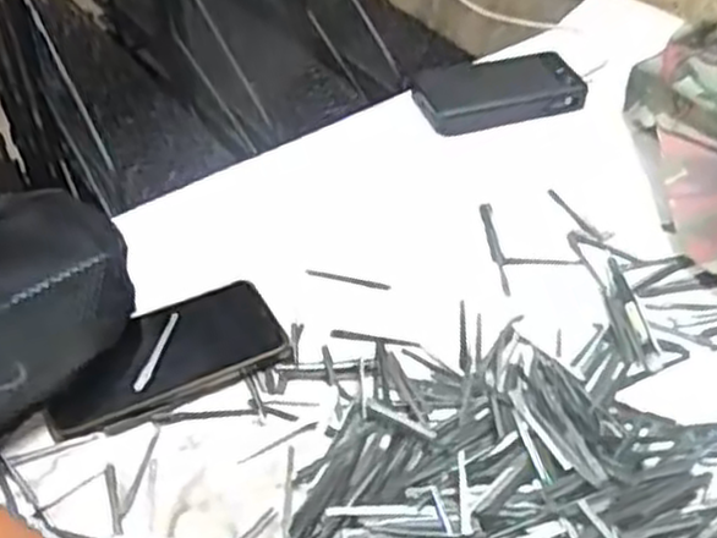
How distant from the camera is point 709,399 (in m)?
0.616

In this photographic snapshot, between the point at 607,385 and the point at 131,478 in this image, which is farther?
the point at 607,385

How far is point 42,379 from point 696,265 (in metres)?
0.502

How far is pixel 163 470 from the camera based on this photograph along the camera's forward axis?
551mm

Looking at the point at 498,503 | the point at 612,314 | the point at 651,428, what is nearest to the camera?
the point at 498,503

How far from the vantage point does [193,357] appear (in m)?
0.613

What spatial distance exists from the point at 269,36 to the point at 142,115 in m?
0.280

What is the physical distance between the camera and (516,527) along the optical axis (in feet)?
1.720

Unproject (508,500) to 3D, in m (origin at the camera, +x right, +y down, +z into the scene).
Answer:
(0.092, 0.144, 0.537)

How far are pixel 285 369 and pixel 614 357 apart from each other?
0.240 m

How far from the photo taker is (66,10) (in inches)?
50.60

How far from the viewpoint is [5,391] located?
570 millimetres

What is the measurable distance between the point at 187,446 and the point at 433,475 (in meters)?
0.159

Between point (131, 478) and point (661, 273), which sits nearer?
point (131, 478)

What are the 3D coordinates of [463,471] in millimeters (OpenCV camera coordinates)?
(66, 129, 552)

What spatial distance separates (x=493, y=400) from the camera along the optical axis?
60.2 centimetres

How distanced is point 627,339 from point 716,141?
21.4cm

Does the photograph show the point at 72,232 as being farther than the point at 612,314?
No

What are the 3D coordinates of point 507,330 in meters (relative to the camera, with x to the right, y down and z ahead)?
(0.110, 0.047, 0.654)

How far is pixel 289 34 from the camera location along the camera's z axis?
4.191 feet

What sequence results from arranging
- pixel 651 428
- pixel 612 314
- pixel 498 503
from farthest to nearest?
1. pixel 612 314
2. pixel 651 428
3. pixel 498 503

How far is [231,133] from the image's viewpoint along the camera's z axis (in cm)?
118.8

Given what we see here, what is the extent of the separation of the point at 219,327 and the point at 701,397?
34.4cm
